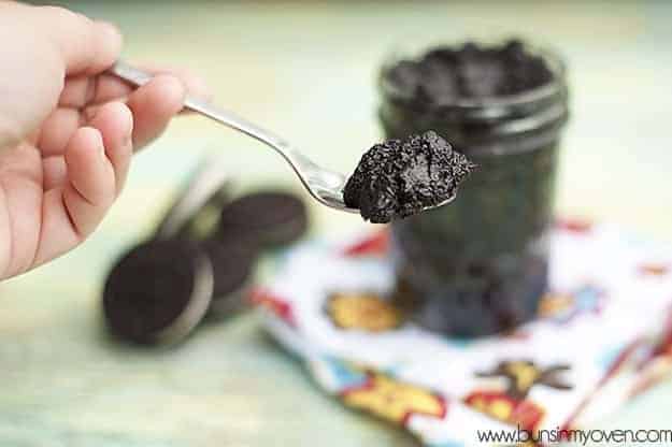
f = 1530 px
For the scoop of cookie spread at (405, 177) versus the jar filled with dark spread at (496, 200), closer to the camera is the scoop of cookie spread.
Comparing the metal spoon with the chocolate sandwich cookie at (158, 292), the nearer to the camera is the metal spoon.
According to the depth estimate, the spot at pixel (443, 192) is 46.6 centimeters from the camera.
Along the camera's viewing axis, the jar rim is 52.1 centimeters out.
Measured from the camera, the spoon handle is 48.5 centimeters away.
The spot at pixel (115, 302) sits 56.9 centimeters from the camera.
